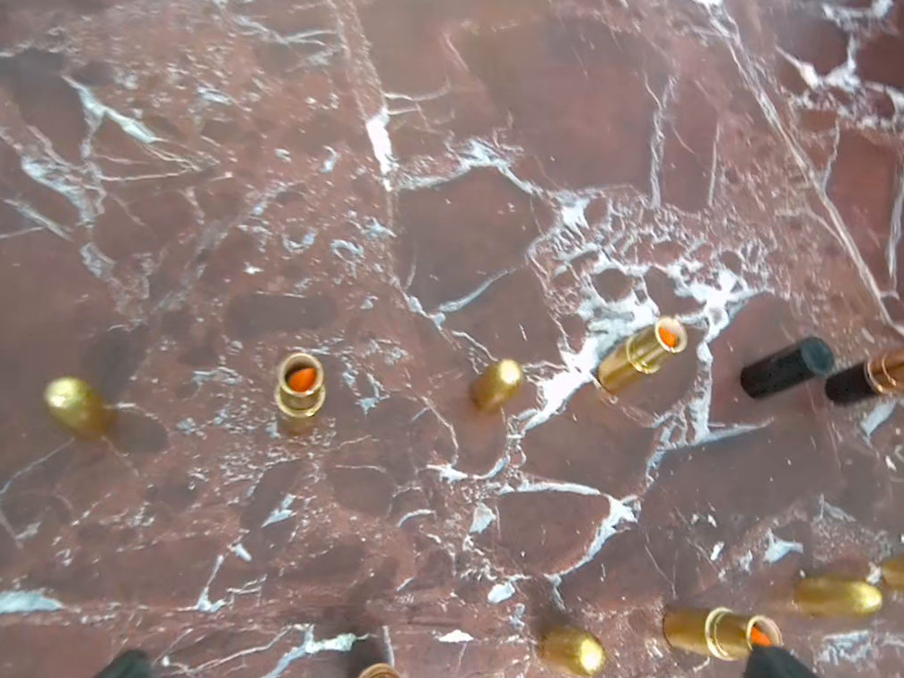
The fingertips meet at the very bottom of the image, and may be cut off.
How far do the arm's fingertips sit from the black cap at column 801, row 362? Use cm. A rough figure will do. 29 cm.
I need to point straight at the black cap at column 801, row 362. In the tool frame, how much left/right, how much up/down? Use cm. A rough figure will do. 18 cm right, 7 cm down.
